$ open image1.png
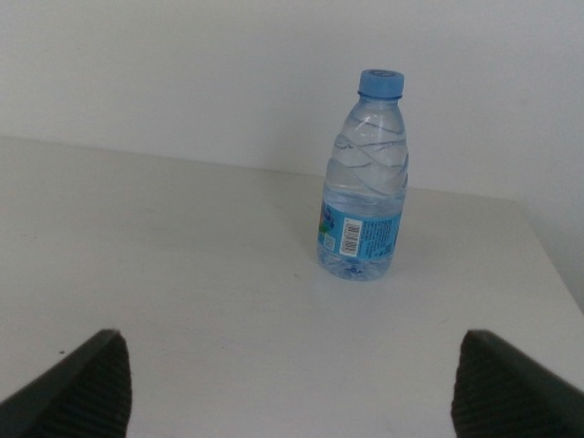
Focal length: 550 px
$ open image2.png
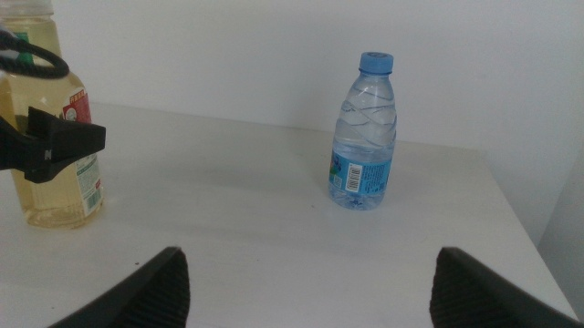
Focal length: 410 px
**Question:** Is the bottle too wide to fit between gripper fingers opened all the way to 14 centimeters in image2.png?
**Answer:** No.

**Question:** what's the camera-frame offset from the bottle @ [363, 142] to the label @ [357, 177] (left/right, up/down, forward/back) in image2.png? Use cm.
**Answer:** 0 centimeters to the left / 4 centimeters down / 2 centimeters forward.

